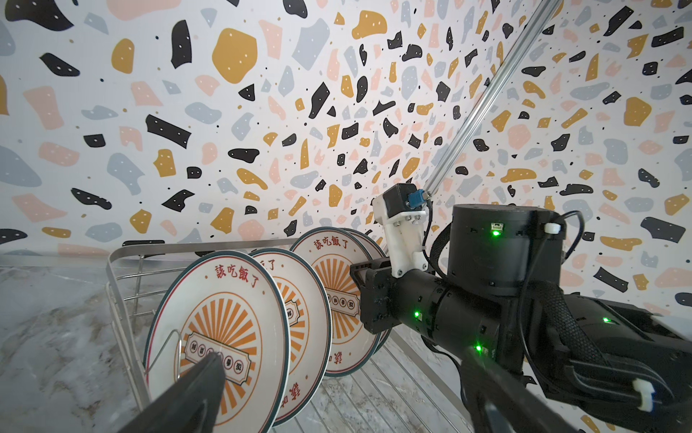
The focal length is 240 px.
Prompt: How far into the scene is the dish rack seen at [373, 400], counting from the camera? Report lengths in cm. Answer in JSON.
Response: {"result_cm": 40.2}

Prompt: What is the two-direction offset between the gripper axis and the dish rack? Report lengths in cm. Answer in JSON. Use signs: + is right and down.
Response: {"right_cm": 5.6, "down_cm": 33.1}

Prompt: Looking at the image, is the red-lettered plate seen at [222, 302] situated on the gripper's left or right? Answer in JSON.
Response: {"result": "left"}

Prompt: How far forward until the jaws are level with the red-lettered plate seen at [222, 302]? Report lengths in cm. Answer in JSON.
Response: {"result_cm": 13.5}

